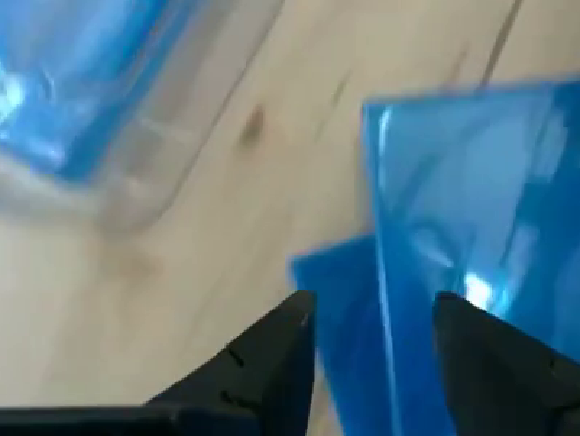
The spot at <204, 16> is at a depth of 8.9 inches.
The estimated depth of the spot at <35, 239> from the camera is 8.5 inches.
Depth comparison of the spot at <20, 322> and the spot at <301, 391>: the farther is the spot at <20, 322>.
